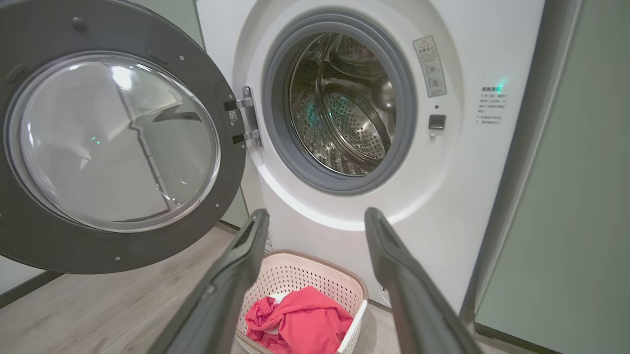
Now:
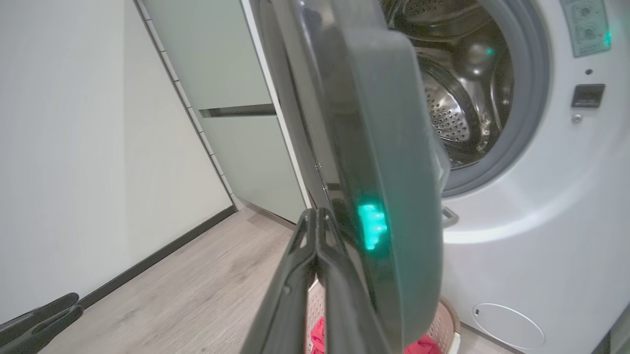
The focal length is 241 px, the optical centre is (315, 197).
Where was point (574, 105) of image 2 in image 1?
[430, 127]
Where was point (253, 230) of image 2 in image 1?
hidden
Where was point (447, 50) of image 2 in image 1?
[368, 86]
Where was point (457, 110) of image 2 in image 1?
[376, 133]
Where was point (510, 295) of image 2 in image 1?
hidden
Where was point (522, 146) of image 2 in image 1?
[403, 155]
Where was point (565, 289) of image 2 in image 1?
[436, 260]
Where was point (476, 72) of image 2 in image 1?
[388, 105]
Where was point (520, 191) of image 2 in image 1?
[404, 187]
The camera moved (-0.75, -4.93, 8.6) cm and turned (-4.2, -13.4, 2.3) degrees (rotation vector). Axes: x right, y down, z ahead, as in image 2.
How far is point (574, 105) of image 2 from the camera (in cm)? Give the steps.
In image 1: (430, 127)
Lens distortion: too large to triangulate
Depth by eye ≈ 23.3 cm
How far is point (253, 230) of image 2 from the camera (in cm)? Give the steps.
In image 1: hidden, so can't triangulate
Depth by eye ≈ 107.3 cm
